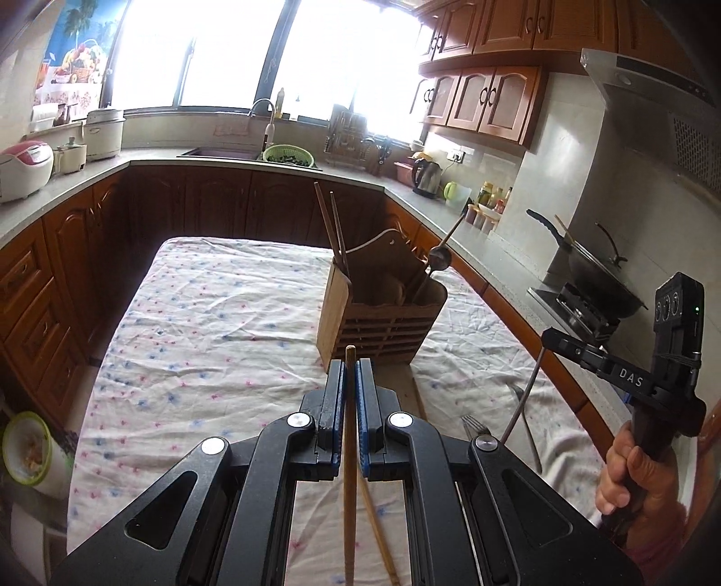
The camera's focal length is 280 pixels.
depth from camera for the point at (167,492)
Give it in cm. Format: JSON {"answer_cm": 4.6}
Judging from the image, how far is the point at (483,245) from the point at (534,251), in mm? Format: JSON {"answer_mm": 216}
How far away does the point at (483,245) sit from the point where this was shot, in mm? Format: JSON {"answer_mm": 976}
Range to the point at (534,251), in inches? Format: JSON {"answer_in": 35.2}
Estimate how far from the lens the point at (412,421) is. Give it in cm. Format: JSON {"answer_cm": 7.9}
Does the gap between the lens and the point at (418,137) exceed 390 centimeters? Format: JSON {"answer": false}
